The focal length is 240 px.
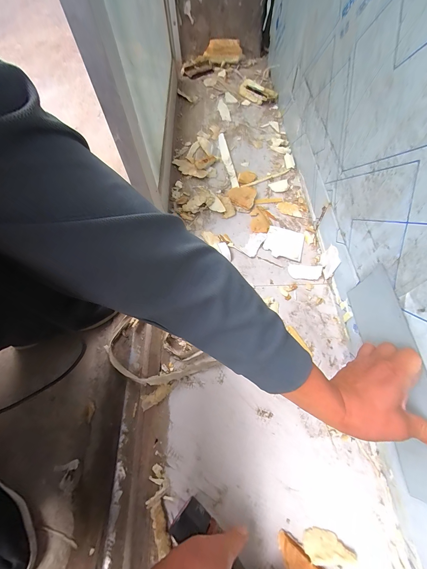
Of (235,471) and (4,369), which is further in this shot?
(4,369)

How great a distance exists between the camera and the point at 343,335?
0.51m

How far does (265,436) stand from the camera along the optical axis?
1.409ft

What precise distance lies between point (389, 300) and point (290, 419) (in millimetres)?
269

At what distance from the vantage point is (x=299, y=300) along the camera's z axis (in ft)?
1.80

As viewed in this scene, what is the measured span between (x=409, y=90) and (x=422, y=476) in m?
0.51

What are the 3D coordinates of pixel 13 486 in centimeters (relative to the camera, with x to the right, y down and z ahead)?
(-36.4, 36.7, 43.4)

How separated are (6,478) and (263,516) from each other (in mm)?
466

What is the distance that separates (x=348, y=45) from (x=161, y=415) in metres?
0.81

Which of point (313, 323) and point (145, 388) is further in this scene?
point (313, 323)

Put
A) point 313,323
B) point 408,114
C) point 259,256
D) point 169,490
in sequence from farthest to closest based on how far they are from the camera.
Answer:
point 259,256
point 313,323
point 169,490
point 408,114

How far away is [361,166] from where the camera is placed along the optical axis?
43.5 centimetres

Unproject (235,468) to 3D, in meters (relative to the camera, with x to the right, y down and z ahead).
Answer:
(0.038, 0.317, 0.410)

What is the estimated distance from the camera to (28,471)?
448mm

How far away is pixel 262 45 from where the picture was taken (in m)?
1.27

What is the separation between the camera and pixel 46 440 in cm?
47.2

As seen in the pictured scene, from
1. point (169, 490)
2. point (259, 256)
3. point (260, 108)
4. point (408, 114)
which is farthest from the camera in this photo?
point (260, 108)

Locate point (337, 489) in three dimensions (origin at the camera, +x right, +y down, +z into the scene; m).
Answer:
(0.206, 0.339, 0.394)

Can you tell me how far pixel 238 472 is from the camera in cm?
40.6

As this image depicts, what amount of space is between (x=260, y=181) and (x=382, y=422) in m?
0.68

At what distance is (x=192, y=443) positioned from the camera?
427mm

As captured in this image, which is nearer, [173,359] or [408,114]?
[408,114]

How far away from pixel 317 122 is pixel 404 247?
1.564 feet
